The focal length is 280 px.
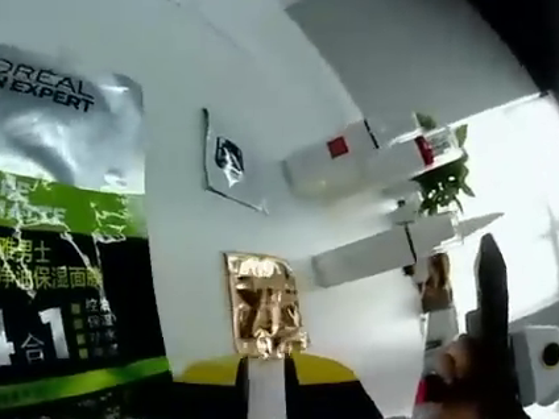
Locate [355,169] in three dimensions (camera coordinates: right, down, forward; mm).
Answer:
(58, -31, 206)

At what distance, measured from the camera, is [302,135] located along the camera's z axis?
0.292 m

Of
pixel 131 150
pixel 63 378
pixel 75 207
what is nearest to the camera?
pixel 63 378

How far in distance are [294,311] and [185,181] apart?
3.80 inches

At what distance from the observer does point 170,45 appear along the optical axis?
148 mm

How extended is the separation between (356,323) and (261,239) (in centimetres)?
14.5

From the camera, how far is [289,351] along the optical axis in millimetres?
138

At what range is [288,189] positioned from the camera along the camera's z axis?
0.697 ft

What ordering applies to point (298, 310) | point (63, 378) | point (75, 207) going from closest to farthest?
point (63, 378) → point (75, 207) → point (298, 310)

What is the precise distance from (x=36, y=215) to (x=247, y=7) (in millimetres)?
432

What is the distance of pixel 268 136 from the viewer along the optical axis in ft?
0.713

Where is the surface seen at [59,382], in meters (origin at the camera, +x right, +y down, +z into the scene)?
(-0.058, 0.045, 0.046)

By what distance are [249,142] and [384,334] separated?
0.277 metres

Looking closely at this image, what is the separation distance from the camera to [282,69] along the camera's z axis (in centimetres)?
34.5

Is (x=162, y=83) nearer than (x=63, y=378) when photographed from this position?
No

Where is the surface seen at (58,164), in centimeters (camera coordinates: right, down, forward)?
(-7.1, -1.6, 6.9)

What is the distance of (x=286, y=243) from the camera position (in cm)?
17.9

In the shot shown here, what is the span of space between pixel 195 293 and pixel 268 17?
1.718 feet

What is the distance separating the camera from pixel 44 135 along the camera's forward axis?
6.6 cm

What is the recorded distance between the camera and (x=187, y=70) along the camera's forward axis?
154mm

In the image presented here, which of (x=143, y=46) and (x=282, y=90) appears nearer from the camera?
(x=143, y=46)

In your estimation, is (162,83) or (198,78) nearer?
(162,83)

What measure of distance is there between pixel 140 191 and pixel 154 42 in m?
0.105
